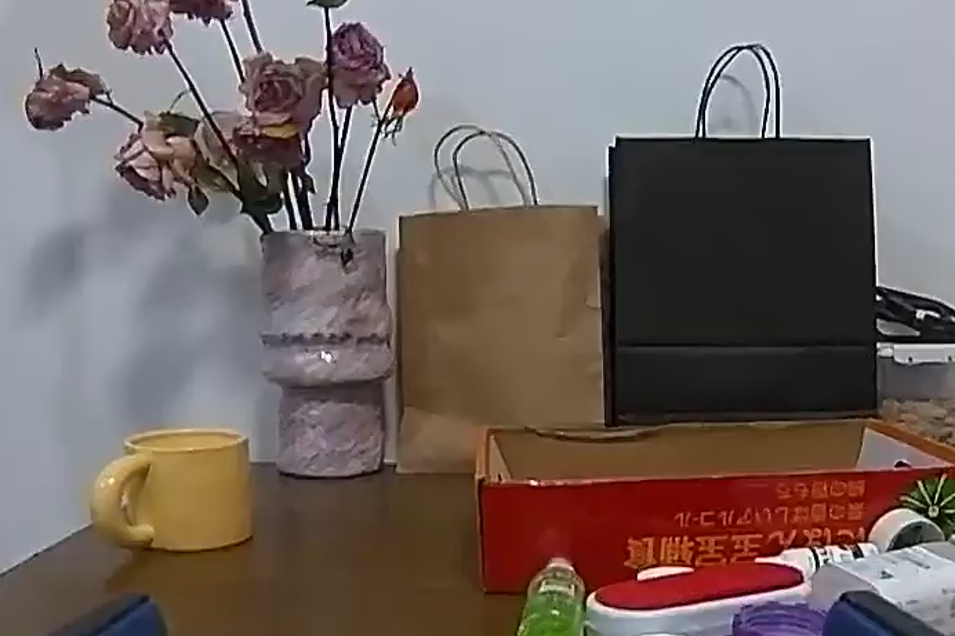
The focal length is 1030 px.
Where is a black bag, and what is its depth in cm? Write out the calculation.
Position in the image: (744, 244)
Edges: (609, 236), (873, 228)
Span in pixels = sqrt((873 - 609)**2 + (236 - 228)**2) = 264 px
Actual span ~ 25.7 cm
Distance = focal length * actual span / span in pixels = 1030 * 25.7 / 264 = 100.3 cm
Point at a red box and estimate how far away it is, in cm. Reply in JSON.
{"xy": [690, 494], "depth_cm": 60.6}
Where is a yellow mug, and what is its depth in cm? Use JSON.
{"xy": [175, 494], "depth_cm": 71.0}
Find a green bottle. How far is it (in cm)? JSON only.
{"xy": [552, 624], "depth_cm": 48.9}
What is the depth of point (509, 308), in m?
1.023
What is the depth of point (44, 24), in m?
1.107
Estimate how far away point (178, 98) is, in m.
1.093
